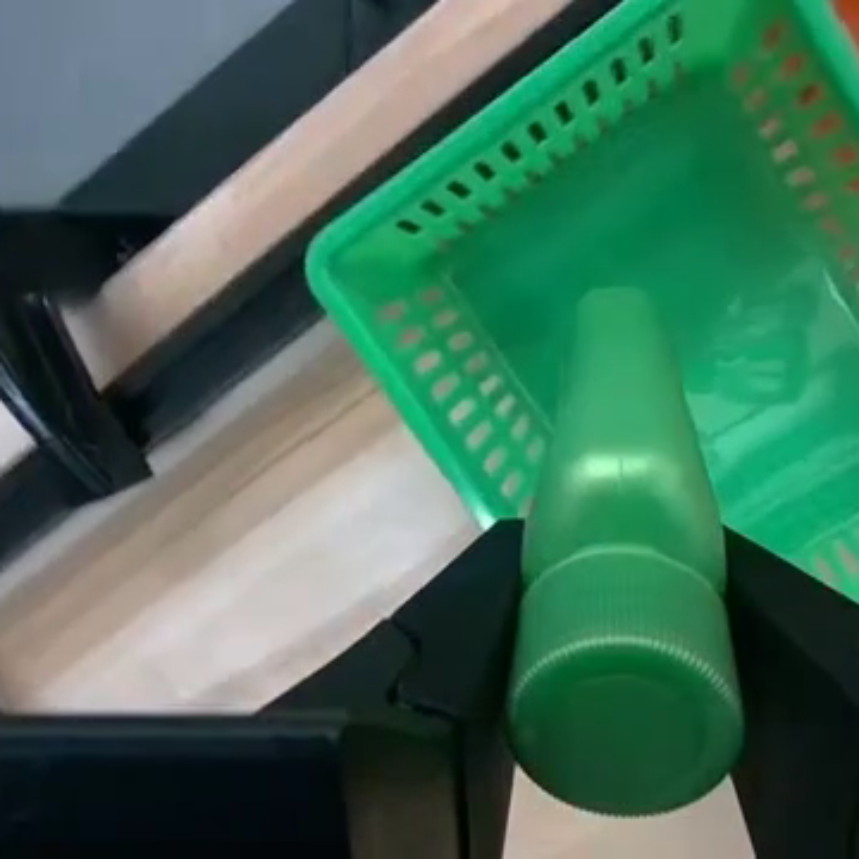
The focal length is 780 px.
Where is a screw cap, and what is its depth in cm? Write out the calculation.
Location: (626, 681)
Endpoints: (625, 552), (625, 814)
Size in the image = 814 - 552 = 262 px
Physical size ~ 2.5 cm
Distance = focal length * physical size / size in the image = 780 * 2.5 / 262 = 7.4 cm
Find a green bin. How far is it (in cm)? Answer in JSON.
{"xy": [731, 359], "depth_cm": 21.2}
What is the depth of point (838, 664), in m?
0.067
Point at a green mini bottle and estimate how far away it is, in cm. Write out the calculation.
Location: (623, 478)
Endpoints: (523, 551), (724, 551)
Size in the image = 724 - 523 = 201 px
Physical size ~ 2.3 cm
Distance = focal length * physical size / size in the image = 780 * 2.3 / 201 = 8.9 cm
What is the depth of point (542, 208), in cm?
20.5
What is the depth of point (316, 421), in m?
0.229
